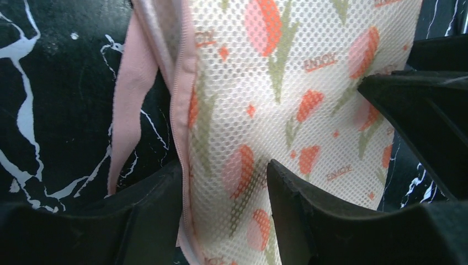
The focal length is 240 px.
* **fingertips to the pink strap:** 2.9 in
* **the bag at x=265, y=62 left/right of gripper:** right
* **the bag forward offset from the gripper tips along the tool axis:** 0.9 in
